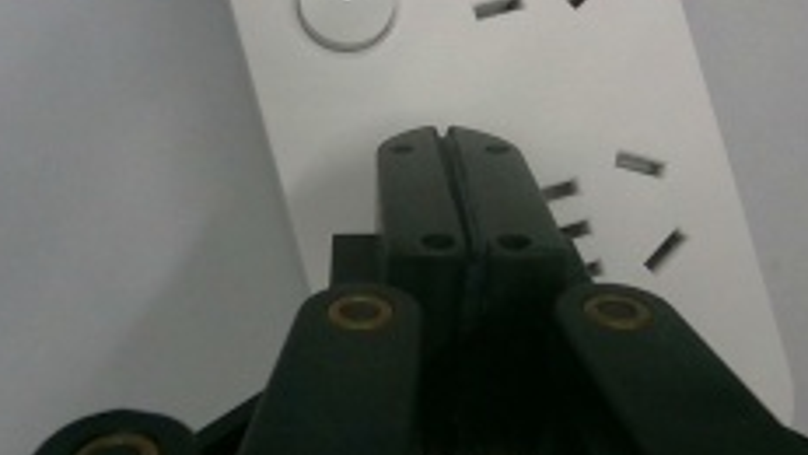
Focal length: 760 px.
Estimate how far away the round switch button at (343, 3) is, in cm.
11.6
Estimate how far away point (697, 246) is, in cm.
11.7
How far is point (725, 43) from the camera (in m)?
0.151
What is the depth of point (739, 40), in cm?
15.1
